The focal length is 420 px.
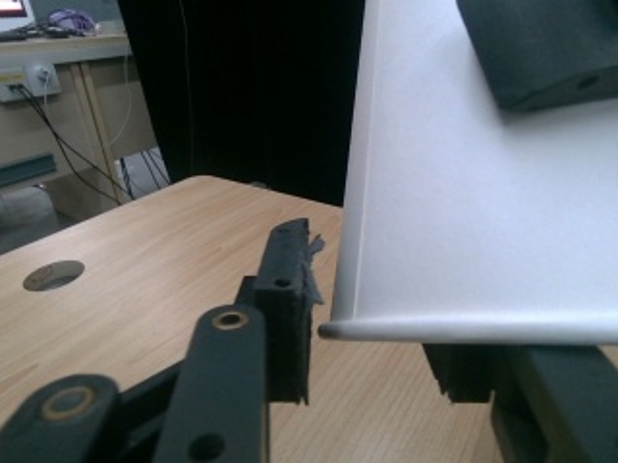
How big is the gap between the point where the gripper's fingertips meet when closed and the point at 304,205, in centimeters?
37.8

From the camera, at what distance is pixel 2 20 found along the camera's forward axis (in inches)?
66.48

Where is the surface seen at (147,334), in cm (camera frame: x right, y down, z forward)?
(-11.7, 7.5, 30.7)

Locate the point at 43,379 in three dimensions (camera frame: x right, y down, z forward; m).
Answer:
(-0.173, 0.096, 0.274)

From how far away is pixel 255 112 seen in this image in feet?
4.42

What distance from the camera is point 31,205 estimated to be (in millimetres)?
2001

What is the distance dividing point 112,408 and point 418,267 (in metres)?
0.06

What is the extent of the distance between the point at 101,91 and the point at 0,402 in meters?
1.45

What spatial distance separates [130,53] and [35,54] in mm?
312

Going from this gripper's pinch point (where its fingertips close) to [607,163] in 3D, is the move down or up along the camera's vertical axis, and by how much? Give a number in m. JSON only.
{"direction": "up", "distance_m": 0.021}

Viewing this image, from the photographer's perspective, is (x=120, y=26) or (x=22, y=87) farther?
(x=120, y=26)

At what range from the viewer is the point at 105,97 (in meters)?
1.48

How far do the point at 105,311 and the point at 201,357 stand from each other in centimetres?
31.0

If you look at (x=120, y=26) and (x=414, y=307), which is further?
(x=120, y=26)

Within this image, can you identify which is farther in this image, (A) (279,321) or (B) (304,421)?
(B) (304,421)

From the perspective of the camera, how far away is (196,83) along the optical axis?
135.7 cm

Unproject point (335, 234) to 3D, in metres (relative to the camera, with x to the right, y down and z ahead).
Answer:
(0.027, 0.003, 0.428)

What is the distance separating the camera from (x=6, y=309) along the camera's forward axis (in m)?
0.34

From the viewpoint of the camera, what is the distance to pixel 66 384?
2.41 inches

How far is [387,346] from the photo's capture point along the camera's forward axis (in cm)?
28.3

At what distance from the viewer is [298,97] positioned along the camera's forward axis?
1.24m

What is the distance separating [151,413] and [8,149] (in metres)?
1.55

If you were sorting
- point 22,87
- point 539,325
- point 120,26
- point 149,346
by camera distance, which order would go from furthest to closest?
1. point 120,26
2. point 22,87
3. point 149,346
4. point 539,325

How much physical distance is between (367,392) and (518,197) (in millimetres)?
207

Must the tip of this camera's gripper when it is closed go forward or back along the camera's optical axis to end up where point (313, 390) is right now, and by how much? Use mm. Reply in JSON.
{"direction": "forward", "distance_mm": 141}

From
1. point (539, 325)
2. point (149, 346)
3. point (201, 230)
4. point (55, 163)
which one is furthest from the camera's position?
point (55, 163)

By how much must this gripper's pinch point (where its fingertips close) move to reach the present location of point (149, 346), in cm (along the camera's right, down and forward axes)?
(-12.4, 7.3, 18.3)
